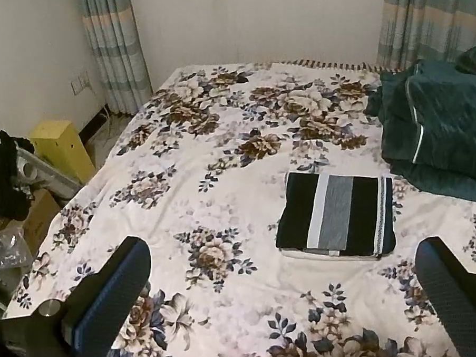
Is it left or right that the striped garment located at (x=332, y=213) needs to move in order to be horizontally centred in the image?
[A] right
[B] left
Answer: B
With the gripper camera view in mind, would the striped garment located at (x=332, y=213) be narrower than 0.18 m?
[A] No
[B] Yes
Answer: A
